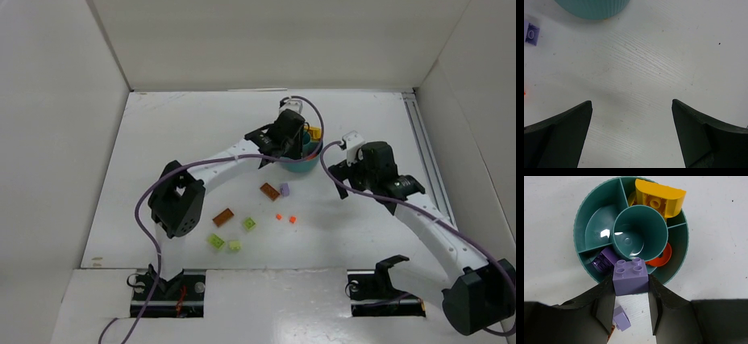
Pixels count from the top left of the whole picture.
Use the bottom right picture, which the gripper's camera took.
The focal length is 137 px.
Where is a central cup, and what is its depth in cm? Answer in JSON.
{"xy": [639, 232], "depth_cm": 22.8}
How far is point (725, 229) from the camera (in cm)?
31.7
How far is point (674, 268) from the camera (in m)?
0.195
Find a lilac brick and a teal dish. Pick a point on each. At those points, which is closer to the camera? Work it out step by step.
Lilac brick: pixel (629, 271), depth: about 13.4 cm
Teal dish: pixel (580, 221), depth: about 17.4 cm
Compare the depths: 13.4 < 17.4
Answer: lilac brick
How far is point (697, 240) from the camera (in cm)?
30.2
